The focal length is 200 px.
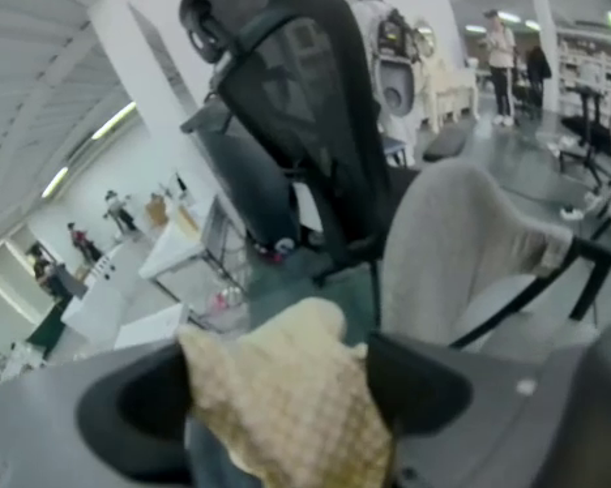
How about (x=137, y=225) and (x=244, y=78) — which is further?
(x=137, y=225)

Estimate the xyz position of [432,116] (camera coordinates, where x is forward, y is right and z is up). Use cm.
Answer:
(208.4, 168.3, 162.1)

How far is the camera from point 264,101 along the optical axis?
427 mm

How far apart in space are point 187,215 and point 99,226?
225.05 inches

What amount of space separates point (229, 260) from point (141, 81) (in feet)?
5.342

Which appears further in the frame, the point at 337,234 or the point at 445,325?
the point at 337,234

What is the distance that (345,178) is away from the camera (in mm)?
481

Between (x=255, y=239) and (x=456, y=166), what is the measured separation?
123.3cm

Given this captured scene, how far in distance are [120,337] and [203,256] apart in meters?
0.554

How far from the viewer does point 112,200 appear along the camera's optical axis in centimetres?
344.5

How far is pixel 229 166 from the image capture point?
954 millimetres

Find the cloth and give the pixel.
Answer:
[289,423]

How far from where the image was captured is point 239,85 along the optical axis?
411mm

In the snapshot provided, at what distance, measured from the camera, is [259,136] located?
0.581 m

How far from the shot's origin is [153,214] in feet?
12.164

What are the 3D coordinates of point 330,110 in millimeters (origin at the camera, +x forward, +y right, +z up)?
(317, 51, 242)

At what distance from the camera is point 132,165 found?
335.4 centimetres

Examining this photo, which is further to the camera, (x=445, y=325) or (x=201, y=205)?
(x=201, y=205)
